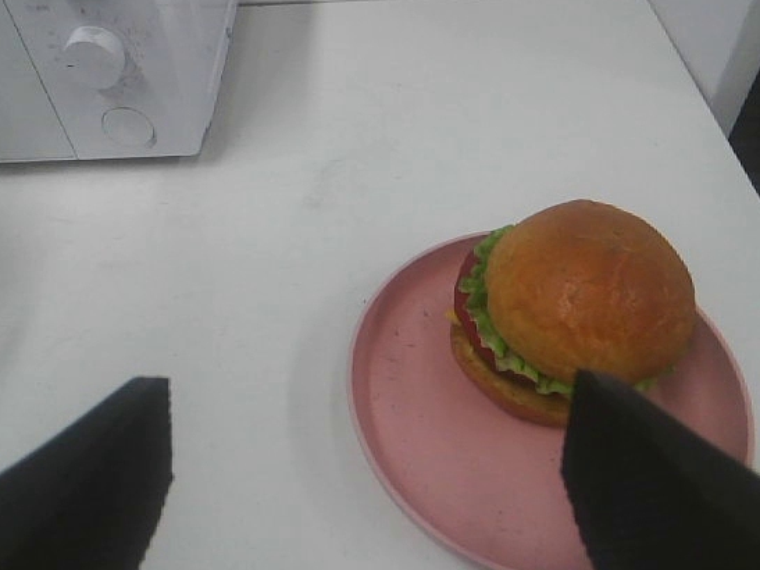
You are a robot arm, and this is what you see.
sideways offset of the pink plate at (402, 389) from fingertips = right: 2.5 cm
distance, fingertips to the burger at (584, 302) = 22.5 cm
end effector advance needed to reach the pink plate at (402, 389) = 23.9 cm
